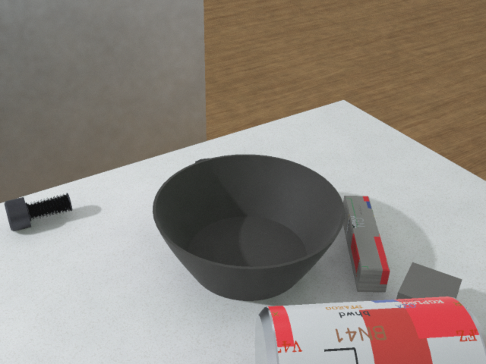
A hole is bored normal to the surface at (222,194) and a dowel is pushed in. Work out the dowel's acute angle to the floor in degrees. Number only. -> 26
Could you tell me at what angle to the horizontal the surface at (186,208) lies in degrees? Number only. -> 64
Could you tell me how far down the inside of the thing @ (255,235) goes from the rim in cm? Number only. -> 4.5
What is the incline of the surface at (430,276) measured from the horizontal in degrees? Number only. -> 0
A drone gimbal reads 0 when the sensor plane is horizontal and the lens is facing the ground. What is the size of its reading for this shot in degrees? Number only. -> 56
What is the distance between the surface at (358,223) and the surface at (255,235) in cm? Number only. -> 7.9
